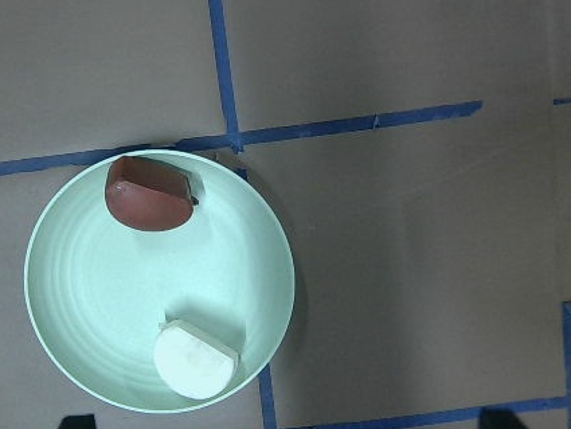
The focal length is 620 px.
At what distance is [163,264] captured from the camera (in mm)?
473

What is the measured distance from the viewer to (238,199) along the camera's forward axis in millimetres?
459

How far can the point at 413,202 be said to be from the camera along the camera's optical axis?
48.1 cm

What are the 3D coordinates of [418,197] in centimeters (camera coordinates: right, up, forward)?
(10.0, 1.3, 48.1)

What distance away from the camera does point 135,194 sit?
16.36 inches

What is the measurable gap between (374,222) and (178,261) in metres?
0.153

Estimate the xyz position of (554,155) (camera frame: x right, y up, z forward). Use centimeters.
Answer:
(20.0, 4.4, 48.2)

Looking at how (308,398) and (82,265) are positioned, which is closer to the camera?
(82,265)

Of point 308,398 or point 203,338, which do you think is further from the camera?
point 308,398

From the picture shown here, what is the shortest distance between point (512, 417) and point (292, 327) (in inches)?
13.77

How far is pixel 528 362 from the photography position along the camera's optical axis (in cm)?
50.7

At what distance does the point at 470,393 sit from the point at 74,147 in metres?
0.364

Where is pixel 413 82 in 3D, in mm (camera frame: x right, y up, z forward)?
(93, 97, 467)

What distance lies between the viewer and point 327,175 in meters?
0.474

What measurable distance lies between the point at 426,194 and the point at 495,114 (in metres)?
0.076

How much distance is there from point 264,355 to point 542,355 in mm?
220

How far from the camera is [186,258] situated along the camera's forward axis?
0.474 metres

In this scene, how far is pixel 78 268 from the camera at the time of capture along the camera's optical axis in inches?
18.38

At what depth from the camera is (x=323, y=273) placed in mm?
486

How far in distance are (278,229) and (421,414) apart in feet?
0.641
